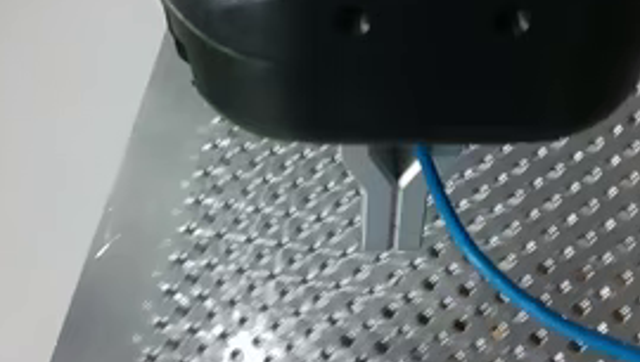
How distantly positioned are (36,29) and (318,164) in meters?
0.258

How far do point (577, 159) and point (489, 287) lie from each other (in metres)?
0.092

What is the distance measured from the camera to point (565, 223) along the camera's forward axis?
1.309 feet

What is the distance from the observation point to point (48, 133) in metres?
0.503

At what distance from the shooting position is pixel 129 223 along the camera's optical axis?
45.4 cm

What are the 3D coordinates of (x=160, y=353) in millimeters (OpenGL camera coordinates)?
(-92, -100, -415)

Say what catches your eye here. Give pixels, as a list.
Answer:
- blue cable (541, 318)

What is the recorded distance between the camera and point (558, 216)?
401 millimetres

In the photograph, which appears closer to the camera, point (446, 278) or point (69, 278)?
point (446, 278)

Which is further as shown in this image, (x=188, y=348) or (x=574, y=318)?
(x=188, y=348)

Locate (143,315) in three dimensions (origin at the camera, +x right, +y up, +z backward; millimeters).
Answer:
(-104, -80, -427)

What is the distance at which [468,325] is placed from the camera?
1.269 ft

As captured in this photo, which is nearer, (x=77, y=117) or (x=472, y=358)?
(x=472, y=358)

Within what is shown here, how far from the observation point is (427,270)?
15.87 inches

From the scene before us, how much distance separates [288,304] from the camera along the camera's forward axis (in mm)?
412

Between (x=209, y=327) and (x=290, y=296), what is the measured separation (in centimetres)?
5.0

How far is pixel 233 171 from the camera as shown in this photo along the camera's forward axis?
0.454 metres

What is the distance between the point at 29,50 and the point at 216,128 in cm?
17.5
